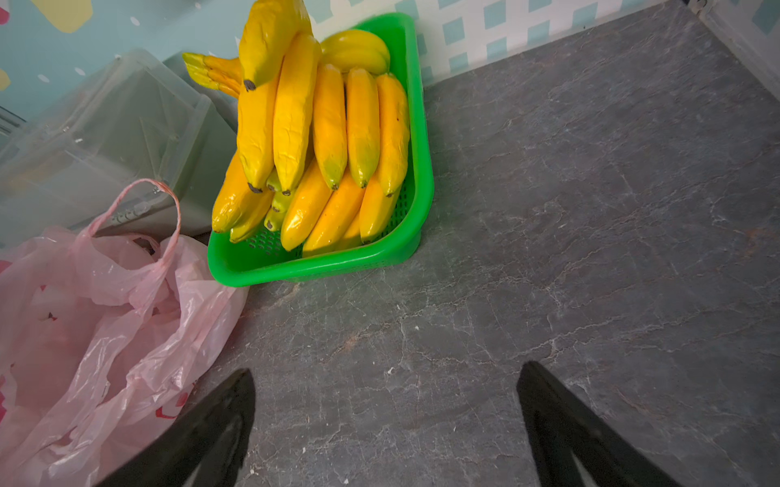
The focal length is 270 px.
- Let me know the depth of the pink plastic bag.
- It's about 325 mm away.
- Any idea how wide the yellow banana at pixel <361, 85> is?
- Best guess: 33 mm.
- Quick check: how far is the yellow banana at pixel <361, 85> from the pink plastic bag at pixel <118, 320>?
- 384 mm
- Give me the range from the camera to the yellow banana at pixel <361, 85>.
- 298 mm from the camera.
